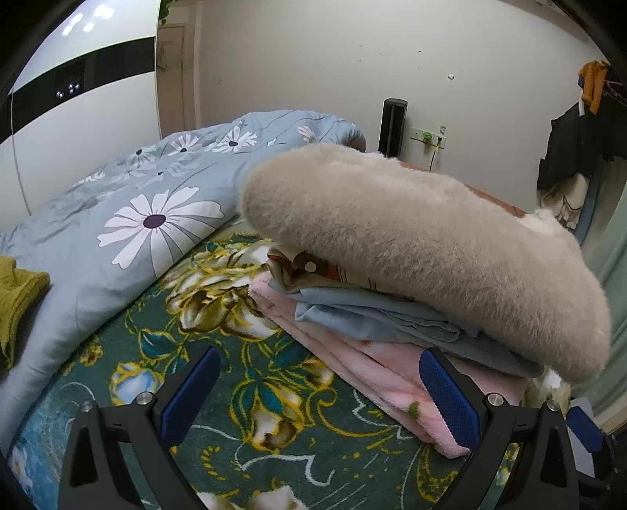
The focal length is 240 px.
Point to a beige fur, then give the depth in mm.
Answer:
(423, 243), 125 mm

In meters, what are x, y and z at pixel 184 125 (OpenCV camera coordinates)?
(-1.572, -1.777, 2.129)

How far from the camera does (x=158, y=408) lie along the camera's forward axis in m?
0.056

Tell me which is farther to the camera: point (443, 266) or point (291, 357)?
point (291, 357)

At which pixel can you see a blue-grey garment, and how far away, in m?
(376, 320), 0.179 m

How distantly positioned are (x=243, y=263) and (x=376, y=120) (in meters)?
1.444

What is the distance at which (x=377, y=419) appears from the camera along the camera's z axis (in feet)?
0.588

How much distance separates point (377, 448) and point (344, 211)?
0.611 ft

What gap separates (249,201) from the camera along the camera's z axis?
16.7 centimetres

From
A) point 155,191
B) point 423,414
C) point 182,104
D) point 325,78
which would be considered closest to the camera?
point 423,414

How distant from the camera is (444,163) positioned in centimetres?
123.1

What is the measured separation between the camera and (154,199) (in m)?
0.352

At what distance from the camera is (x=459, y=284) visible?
0.117 m

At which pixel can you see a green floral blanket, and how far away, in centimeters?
[165,353], 21.1 centimeters

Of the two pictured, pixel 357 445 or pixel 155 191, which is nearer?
pixel 357 445

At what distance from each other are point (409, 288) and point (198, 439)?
8.09 inches

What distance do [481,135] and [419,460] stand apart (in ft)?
5.110

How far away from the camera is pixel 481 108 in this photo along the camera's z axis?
88.6 centimetres

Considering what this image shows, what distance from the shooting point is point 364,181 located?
151 mm

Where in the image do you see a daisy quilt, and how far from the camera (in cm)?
(157, 220), 30.5 cm

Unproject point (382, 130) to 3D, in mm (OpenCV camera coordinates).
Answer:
(376, -837, 1177)
